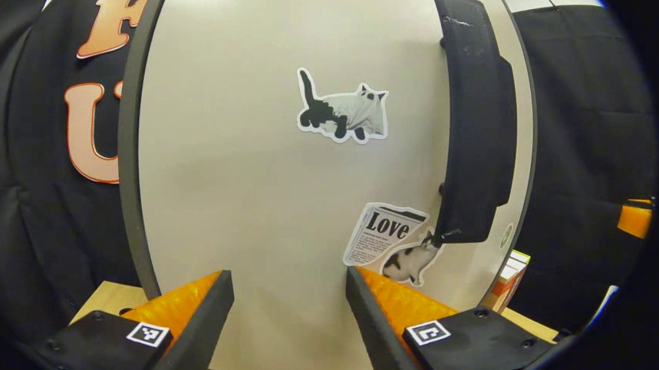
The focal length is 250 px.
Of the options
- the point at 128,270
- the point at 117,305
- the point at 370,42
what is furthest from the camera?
the point at 128,270

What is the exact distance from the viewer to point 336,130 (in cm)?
14.3

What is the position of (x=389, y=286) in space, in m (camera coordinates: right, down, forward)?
(0.035, 0.064, 0.123)

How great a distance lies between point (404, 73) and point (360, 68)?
0.098 ft

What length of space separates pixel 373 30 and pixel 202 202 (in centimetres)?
17.5

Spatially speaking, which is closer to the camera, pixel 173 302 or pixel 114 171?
pixel 173 302

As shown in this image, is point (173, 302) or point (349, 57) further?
point (349, 57)

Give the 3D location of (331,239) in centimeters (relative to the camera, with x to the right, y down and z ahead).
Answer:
(0.2, 4.0, 15.7)

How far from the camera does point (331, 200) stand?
0.152 meters

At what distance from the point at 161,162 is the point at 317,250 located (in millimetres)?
126

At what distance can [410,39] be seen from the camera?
133 millimetres

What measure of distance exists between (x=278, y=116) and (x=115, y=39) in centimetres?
75.0

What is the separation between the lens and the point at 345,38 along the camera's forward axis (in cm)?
13.1

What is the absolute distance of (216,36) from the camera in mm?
124

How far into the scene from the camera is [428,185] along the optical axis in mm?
154

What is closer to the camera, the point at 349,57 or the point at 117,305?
the point at 349,57

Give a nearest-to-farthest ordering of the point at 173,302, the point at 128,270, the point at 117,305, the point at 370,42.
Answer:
1. the point at 173,302
2. the point at 370,42
3. the point at 117,305
4. the point at 128,270

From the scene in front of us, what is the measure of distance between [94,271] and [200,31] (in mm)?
916

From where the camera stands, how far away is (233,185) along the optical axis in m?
0.146

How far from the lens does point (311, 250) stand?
0.519ft

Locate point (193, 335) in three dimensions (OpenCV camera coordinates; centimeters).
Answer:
(-4.9, 7.0, 6.8)

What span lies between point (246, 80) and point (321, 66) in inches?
1.90

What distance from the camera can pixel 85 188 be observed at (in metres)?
0.447
